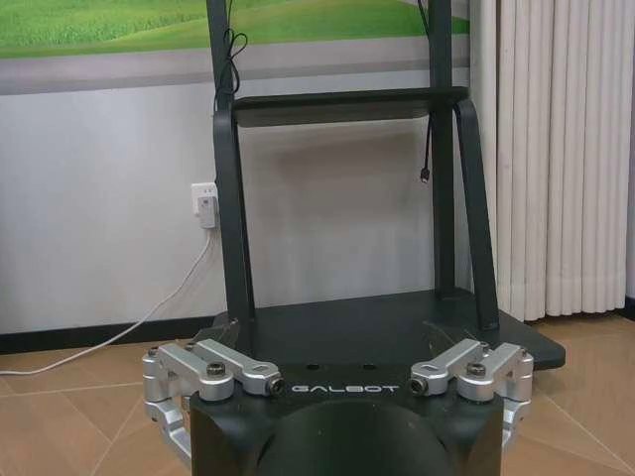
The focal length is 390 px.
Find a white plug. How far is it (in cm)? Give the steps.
Location: (203, 192)
Edges: (204, 182), (204, 228)
Size in the image = 228 − 182 = 46 px
Actual size ≈ 12.4 cm
Distance = focal length × actual size / size in the image = 390 × 12.4 / 46 = 105.1 cm
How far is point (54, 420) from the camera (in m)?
0.762
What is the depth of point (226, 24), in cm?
85.7
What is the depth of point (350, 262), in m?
1.113
